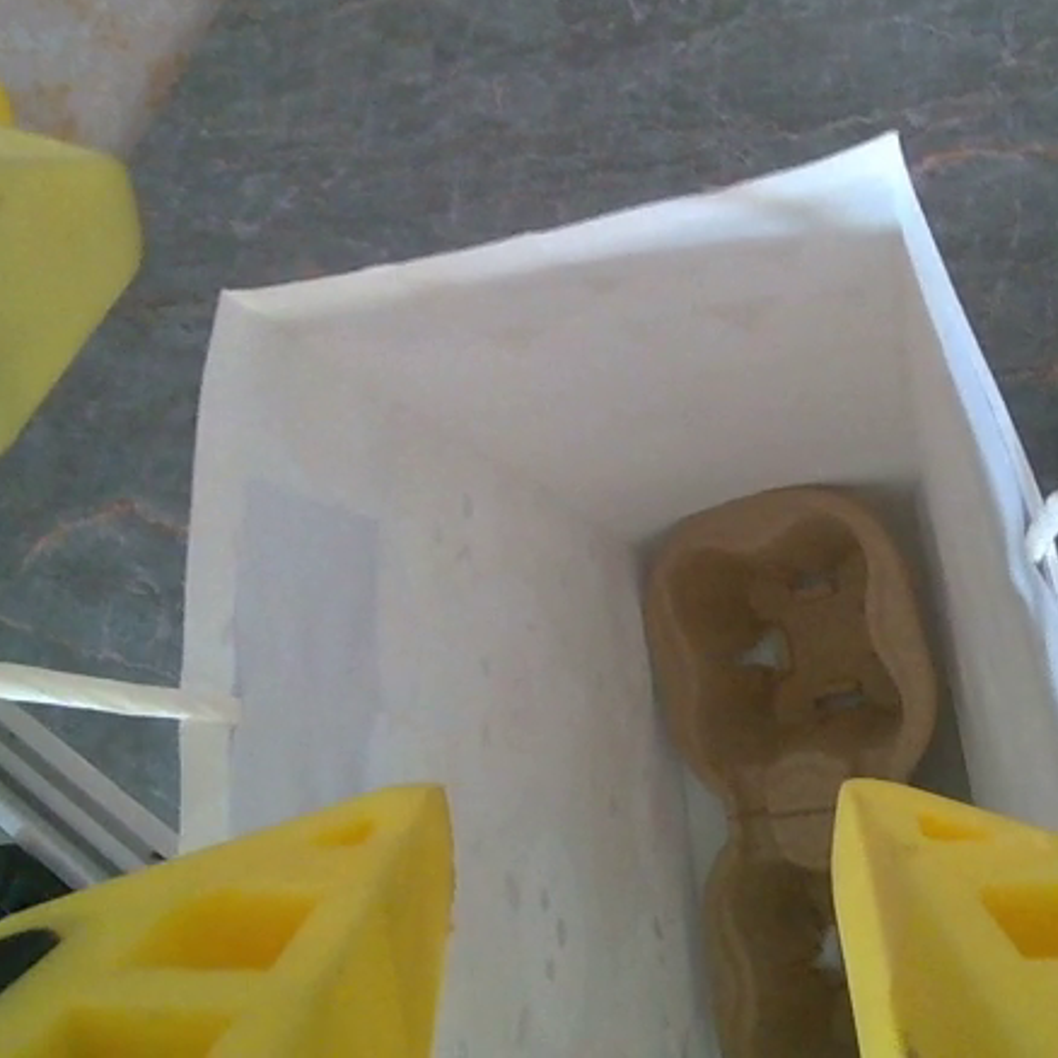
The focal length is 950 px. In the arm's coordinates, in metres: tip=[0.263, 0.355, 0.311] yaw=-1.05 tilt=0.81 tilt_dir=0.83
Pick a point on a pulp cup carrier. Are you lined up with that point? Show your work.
Pulp cup carrier: at (786, 636)
Spot straight below the gripper: (876, 784)
Error right in the picture ≈ -0.028 m
Error up in the picture ≈ 0.055 m
Picture right, in the arm's axes = (cos(yaw), sin(yaw)) = (cos(-1.05), sin(-1.05)) = (0.498, -0.867)
Picture up, in the arm's axes = (-sin(yaw), cos(yaw)) = (0.867, 0.498)
Move = error right · picture right + error up · picture up = -0.028 · (0.498, -0.867) + 0.055 · (0.867, 0.498) = (0.034, 0.052) m
New position = tip + move = (0.263, 0.355) + (0.034, 0.052) = (0.297, 0.407) m
Distance to move = √(0.034² + 0.052²) = 0.062 m
Lined up (within 0.02 m)? 0.062 ≥ 0.02, so no
